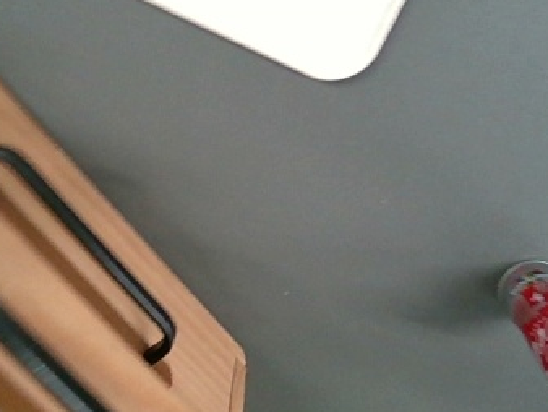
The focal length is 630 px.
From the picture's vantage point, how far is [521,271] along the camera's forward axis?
520mm

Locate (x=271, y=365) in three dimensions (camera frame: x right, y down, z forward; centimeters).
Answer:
(-0.3, 14.6, 56.6)

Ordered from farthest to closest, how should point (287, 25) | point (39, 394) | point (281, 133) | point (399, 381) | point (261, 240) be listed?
point (399, 381) > point (261, 240) > point (281, 133) > point (287, 25) > point (39, 394)

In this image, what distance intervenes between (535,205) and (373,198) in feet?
0.422

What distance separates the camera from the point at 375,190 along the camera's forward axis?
0.504 metres

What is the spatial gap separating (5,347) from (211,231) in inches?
10.72

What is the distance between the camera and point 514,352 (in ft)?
1.826

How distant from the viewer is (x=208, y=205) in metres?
0.511

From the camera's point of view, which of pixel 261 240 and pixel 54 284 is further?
pixel 261 240

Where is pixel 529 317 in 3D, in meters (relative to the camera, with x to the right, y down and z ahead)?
(0.191, 0.084, 0.474)

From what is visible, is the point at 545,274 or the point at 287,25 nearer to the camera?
the point at 287,25

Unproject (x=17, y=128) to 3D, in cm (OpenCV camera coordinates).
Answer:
(-18.6, -5.6, 44.4)

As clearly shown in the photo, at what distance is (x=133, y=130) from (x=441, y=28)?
0.243 meters

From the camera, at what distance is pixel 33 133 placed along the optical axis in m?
0.467

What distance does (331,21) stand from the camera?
0.454m

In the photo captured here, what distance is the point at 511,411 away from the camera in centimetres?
57.9

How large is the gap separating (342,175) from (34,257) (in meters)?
0.251

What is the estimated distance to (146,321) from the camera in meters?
0.403

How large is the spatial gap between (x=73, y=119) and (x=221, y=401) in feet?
0.807

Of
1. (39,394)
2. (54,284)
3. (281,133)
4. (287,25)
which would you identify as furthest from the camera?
(281,133)

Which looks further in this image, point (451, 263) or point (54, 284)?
point (451, 263)

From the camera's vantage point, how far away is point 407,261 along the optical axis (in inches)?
20.73

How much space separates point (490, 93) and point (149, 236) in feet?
0.954
